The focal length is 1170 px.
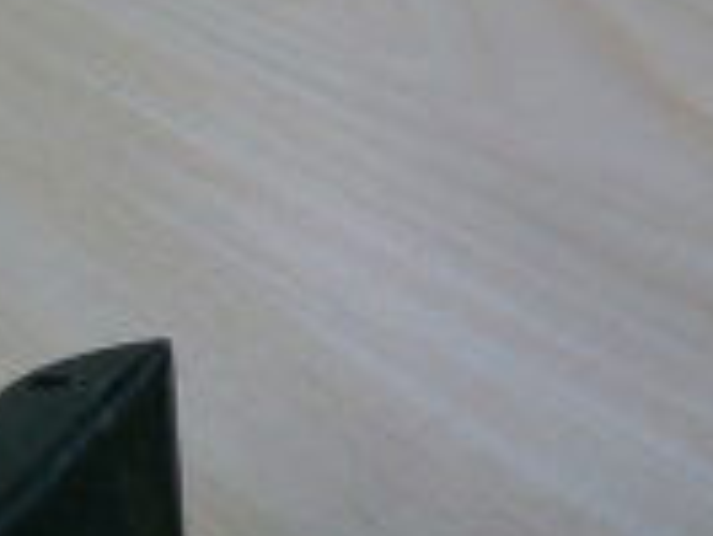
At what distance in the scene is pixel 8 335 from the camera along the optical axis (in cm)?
16.5

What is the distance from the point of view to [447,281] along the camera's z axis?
158 mm

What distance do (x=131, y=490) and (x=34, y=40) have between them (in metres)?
0.12

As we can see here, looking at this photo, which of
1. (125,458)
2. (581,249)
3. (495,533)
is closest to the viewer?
(125,458)

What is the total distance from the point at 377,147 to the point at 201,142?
27 millimetres

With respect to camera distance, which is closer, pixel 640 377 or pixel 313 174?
pixel 640 377

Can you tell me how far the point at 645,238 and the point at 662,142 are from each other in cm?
1.7

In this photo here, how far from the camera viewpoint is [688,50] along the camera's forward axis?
175mm

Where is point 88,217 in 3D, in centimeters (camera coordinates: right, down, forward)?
(-3.7, -0.7, 17.4)

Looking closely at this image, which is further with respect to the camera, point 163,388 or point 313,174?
point 313,174

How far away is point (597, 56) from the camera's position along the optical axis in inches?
6.97

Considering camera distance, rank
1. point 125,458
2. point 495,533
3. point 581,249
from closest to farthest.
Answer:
1. point 125,458
2. point 495,533
3. point 581,249

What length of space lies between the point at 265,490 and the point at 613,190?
2.49 inches

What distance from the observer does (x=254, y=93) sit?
183mm

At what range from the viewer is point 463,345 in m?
0.15

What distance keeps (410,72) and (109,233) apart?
0.165 feet

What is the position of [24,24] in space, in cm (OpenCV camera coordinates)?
(-5.2, -3.9, 19.9)

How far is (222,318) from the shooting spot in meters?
0.16

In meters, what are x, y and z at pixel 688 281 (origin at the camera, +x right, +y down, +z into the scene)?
(0.045, 0.002, 0.152)

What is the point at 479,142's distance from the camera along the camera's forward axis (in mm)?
171

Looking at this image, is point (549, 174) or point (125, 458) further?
point (549, 174)

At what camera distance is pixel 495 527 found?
138 millimetres
